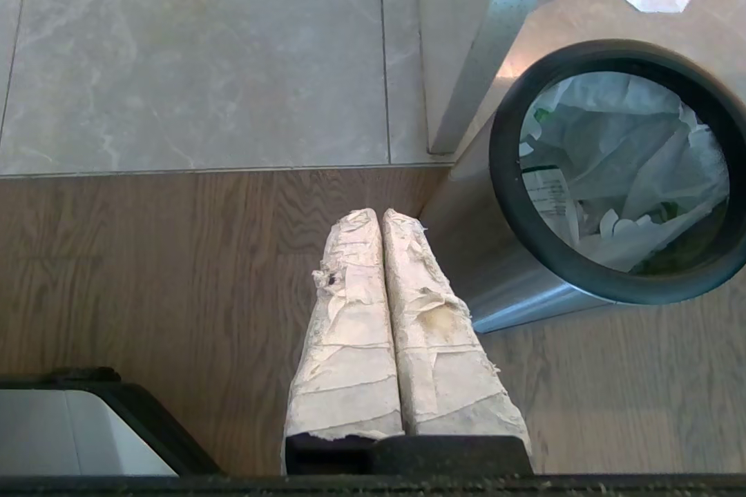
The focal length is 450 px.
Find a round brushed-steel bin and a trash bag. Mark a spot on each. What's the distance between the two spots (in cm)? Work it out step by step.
Round brushed-steel bin: pixel (521, 277), depth ≈ 36.6 cm
Trash bag: pixel (622, 161), depth ≈ 41.5 cm
Gap across the image ≈ 15.8 cm
Depth gap = 41.5 − 36.6 = 4.9 cm
Total distance = √(gap across the image² + depth gap²) = √(15.8² + 4.9²) = 16.5 cm
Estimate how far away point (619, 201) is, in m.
0.428
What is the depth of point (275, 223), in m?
0.670
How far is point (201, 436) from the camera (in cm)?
61.2
